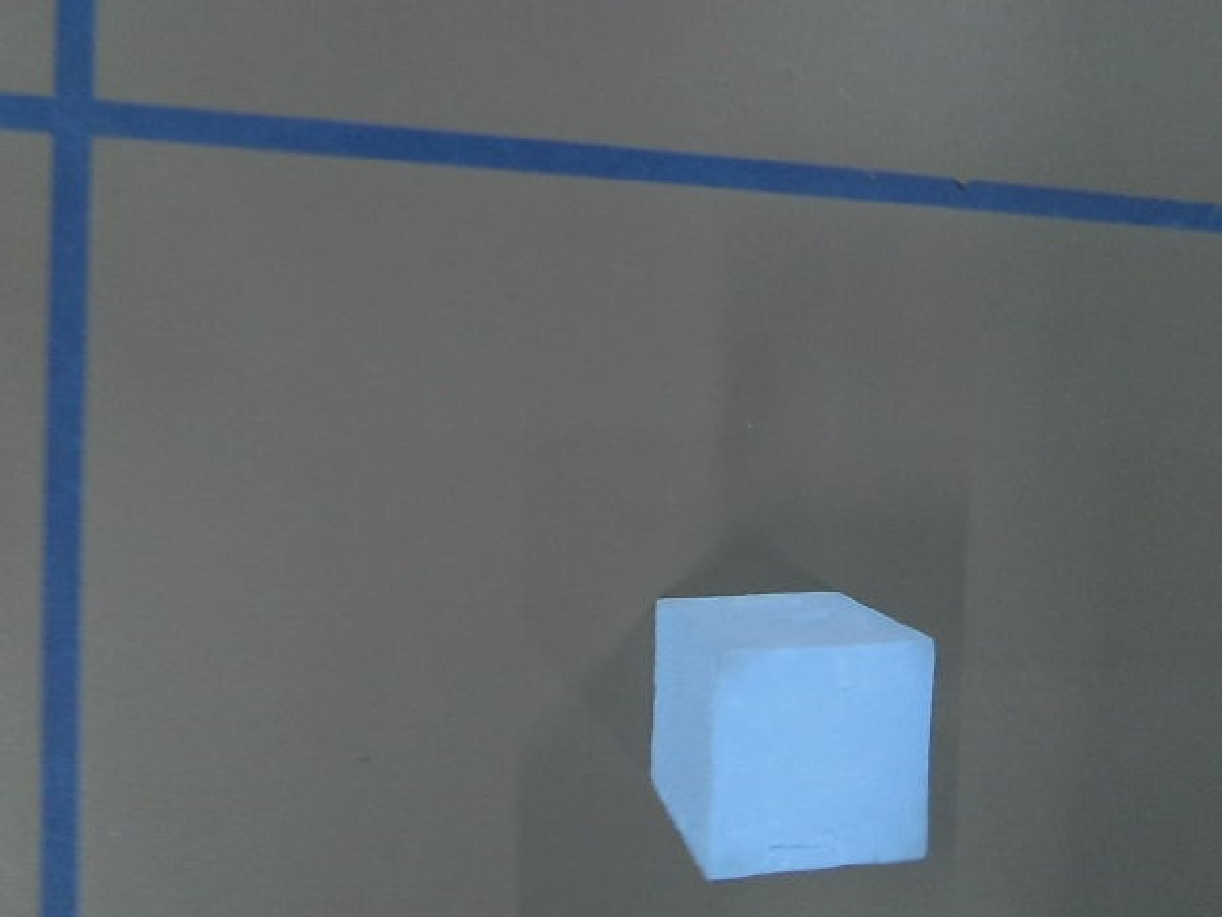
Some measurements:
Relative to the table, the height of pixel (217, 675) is 0 cm.
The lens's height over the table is 28 cm.
